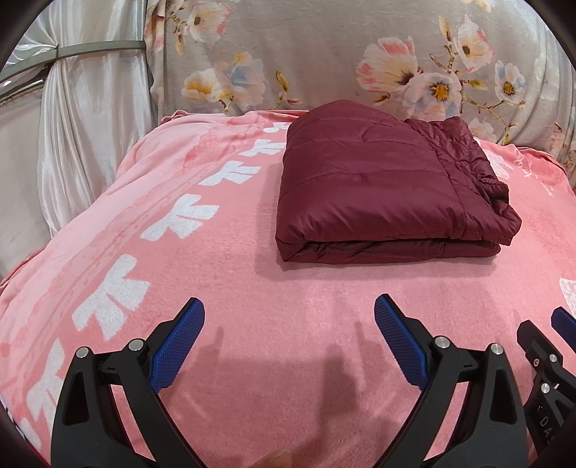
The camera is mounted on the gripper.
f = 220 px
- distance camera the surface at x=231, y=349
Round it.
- 5 in
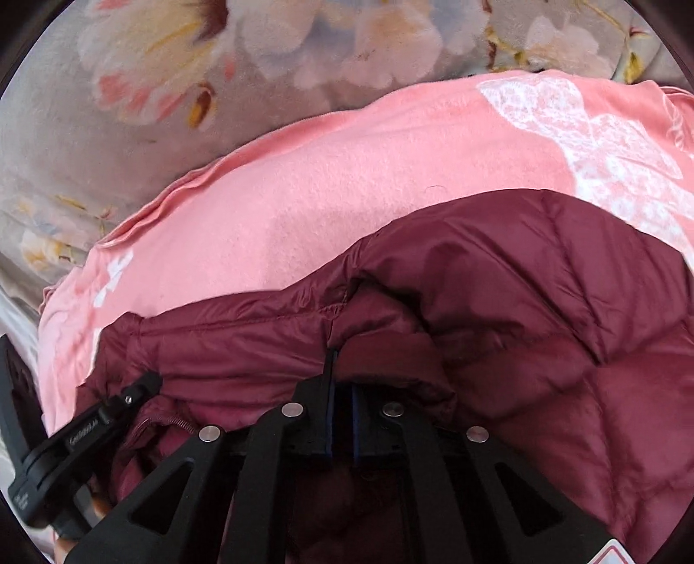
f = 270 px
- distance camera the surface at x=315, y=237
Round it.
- 6 in
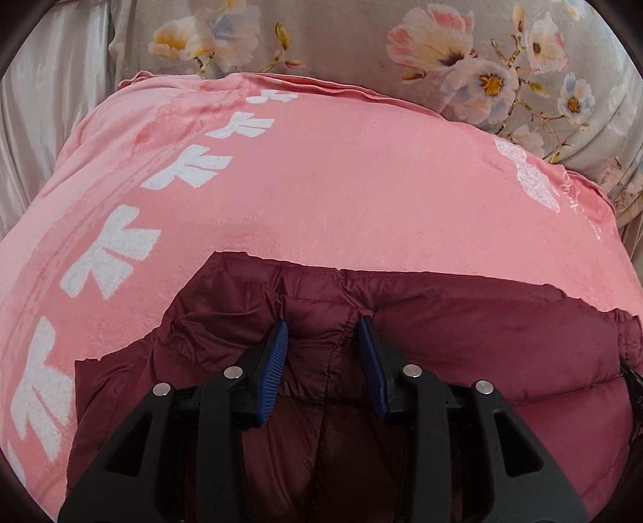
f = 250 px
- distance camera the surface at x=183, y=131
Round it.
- 13 in
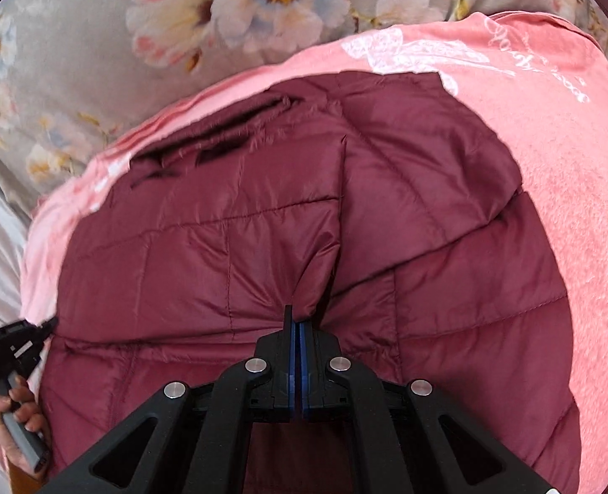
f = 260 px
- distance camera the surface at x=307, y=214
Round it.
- 5 in
